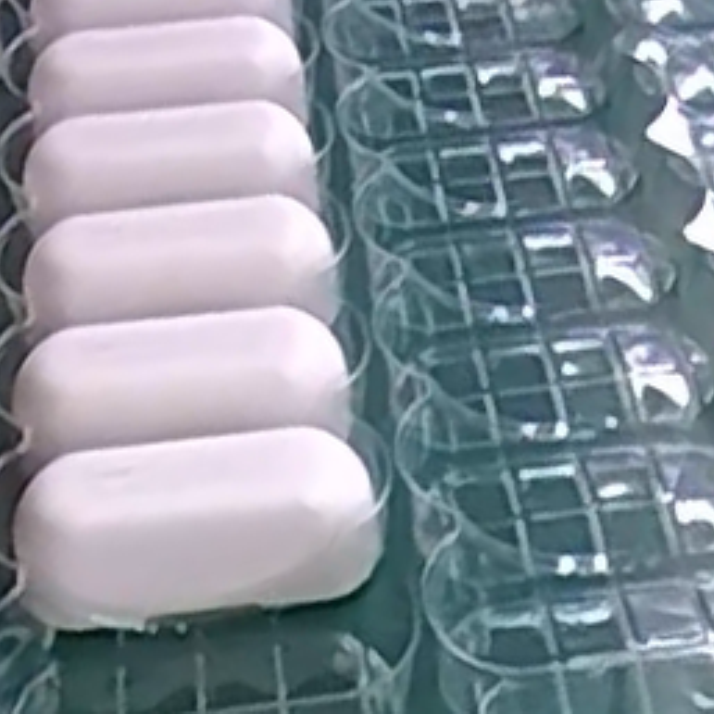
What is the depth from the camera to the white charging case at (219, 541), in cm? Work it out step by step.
Edges: (15, 550), (378, 506)
Physical size parallel to the image plane ~ 6.6 cm
Apparent size = sqrt((378 - 15)**2 + (550 - 506)**2) = 366 px
Focal length ~ 1600 px
Distance = focal length * physical size / apparent size = 1600 * 6.6 / 366 = 28.9 cm
